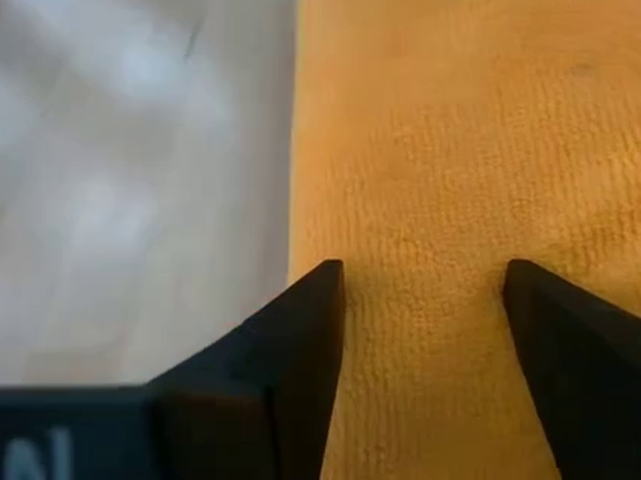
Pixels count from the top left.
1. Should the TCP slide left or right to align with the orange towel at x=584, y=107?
right
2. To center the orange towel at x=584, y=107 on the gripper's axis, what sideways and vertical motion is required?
right by 1.5 inches, then up by 1.5 inches
